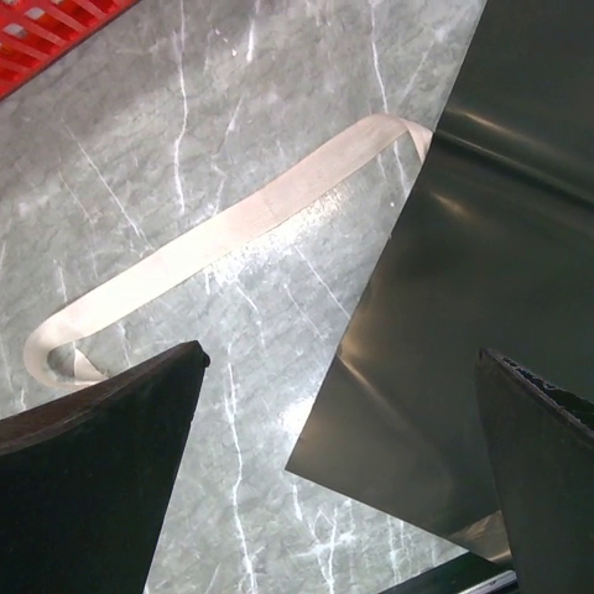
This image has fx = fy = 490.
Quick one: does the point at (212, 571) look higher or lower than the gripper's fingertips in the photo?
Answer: lower
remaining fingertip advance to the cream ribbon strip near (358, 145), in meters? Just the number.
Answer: 0.190
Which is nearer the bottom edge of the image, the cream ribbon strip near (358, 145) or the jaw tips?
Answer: the jaw tips
